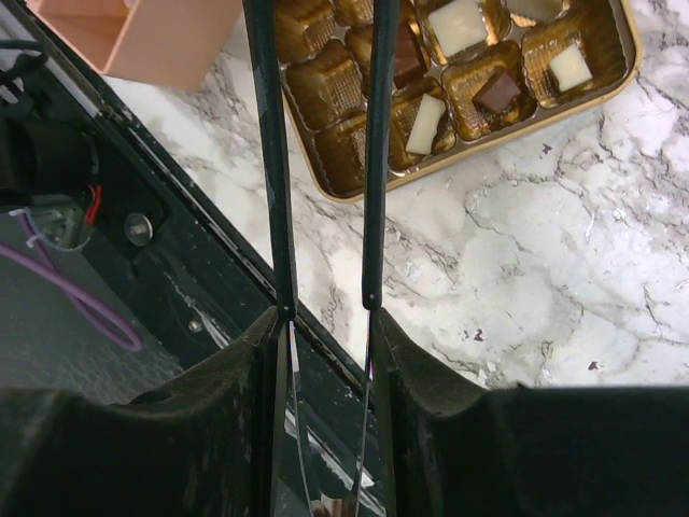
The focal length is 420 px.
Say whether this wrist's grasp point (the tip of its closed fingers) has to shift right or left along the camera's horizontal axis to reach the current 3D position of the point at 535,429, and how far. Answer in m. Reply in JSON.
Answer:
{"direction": "right", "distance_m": 0.020}

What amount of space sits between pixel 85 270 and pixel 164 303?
9.6cm

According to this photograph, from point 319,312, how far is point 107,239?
0.219 metres

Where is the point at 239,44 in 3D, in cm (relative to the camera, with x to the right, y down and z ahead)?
(-8.2, -16.4, 31.7)

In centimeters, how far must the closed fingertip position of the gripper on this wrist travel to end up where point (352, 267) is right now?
18.2

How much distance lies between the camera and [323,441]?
375mm

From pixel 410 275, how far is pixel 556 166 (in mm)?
122

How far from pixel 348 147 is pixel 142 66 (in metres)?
0.145

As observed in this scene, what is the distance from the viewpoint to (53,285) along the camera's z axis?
1.430 ft

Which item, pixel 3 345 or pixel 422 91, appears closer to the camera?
pixel 422 91

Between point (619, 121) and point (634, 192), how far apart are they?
45mm

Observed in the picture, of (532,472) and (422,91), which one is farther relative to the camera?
(422,91)

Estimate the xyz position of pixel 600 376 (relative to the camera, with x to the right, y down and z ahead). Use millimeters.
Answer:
(176, 80, 292)

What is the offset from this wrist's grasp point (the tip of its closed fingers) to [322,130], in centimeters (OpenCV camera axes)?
(-1.0, -10.3, 12.0)

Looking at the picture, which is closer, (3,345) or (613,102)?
(613,102)

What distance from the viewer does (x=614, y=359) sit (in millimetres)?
286

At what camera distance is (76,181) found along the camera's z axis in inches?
14.35

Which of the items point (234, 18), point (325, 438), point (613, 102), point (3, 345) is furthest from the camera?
point (3, 345)

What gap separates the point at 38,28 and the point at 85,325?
281mm

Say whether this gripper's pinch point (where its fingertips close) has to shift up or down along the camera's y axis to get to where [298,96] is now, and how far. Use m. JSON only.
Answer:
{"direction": "up", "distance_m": 0.123}

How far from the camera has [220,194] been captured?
35.2cm

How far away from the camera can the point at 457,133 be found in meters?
0.237

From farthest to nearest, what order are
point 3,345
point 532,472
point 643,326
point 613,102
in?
point 3,345 > point 643,326 > point 613,102 > point 532,472

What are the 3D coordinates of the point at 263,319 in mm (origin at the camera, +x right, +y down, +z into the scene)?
(-26, 18, 130)

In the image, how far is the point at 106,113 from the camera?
0.370 m

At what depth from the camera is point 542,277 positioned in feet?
0.947

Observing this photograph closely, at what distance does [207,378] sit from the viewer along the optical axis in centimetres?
8.4
